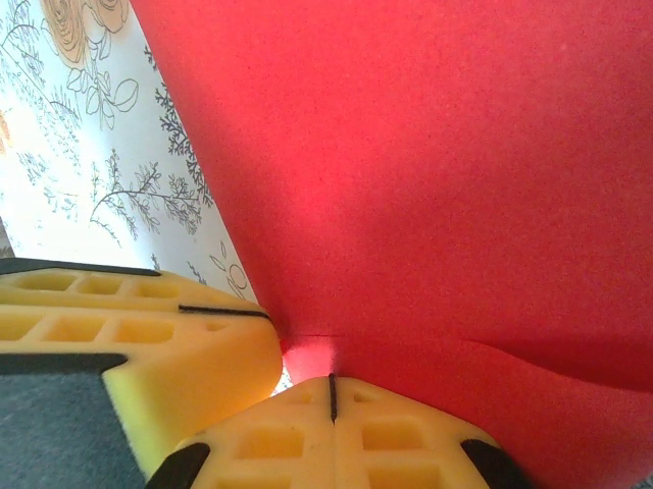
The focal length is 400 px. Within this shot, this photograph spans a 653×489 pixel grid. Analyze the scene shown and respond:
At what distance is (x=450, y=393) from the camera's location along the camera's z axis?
2.68 inches

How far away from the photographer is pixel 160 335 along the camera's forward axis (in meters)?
0.081

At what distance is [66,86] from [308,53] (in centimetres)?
13.9

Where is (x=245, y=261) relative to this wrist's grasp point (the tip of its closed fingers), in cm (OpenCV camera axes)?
(-2.3, -3.1, 1.0)

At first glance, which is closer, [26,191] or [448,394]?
[448,394]

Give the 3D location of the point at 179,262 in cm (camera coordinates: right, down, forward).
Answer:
(-5.1, 0.6, 13.4)

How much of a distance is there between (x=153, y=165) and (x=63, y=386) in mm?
81

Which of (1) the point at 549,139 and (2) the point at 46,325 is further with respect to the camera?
(2) the point at 46,325

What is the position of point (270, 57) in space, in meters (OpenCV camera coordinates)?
(-0.011, -0.034, 0.072)

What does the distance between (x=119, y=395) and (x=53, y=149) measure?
0.609 ft

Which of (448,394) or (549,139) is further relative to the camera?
(448,394)

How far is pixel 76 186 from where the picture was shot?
0.628 feet

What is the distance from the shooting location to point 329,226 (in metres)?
0.077

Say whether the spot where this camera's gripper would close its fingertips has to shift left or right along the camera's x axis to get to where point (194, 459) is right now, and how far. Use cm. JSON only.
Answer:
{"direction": "left", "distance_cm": 2.1}

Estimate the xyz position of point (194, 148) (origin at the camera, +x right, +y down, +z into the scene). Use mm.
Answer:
(-35, -25, 103)

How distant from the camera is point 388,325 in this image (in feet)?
0.241

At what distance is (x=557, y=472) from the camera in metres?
0.057

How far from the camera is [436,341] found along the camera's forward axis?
0.220ft

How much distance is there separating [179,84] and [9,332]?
0.063 m

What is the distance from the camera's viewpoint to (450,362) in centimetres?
6.6

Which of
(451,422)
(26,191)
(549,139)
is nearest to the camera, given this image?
(549,139)

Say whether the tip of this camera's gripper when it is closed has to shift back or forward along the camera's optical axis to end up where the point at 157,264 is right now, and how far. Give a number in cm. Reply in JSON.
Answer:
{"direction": "forward", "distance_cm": 5.5}

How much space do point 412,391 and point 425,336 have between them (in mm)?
14

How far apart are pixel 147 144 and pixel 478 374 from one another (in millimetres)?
112

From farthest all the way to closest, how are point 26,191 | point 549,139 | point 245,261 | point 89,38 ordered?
point 26,191 → point 89,38 → point 245,261 → point 549,139

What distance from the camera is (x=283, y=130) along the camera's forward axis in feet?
0.251

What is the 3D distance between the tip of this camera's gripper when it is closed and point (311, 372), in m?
0.008
